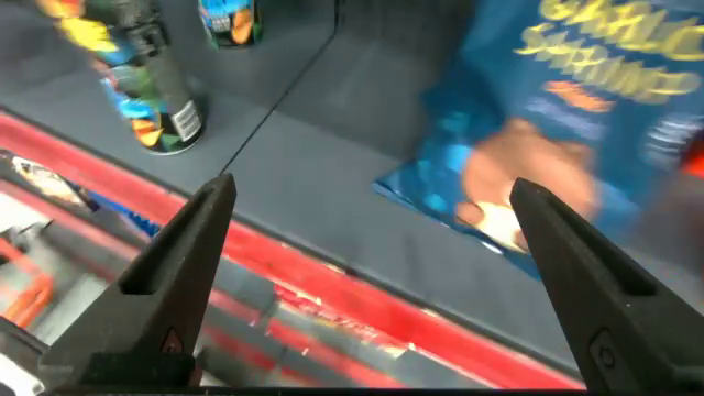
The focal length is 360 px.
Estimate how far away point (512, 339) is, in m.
0.261
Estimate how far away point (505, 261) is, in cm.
28.8
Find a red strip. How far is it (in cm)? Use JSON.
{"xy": [482, 359], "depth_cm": 27.1}
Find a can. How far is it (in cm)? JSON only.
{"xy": [231, 18], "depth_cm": 35.7}
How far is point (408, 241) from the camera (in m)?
0.293
